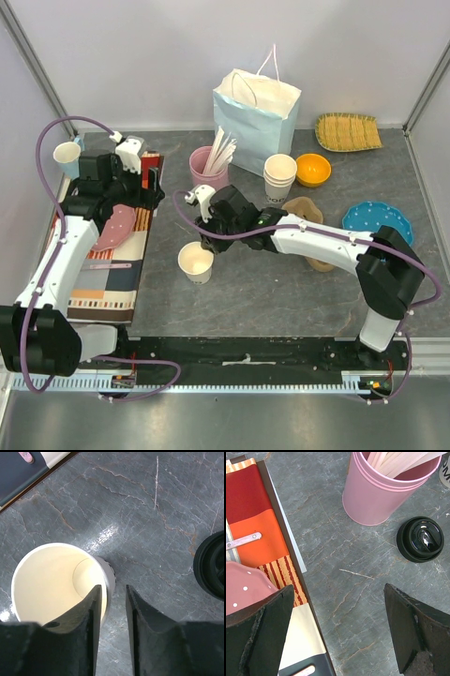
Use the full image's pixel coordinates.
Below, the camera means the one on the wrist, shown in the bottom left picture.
(1) Where along the depth axis is pixel x=15, y=481, counting from the camera, in cm? Just the number.
Solution: 27.1
(2) Distance between pixel x=120, y=508 and the lidless white paper cup near x=56, y=585 please
Measure in cm. Just the number.
Solution: 13.1
(3) Estimate the camera's range to the lidless white paper cup near x=56, y=585. Measure in cm. Just the number.
Solution: 20.8
(4) Pixel x=129, y=655 is it farther from camera than pixel x=30, y=576? Reply YES or NO.
Solution: YES
(5) Range to pixel x=142, y=527, in cm? Just the number.
Solution: 24.4
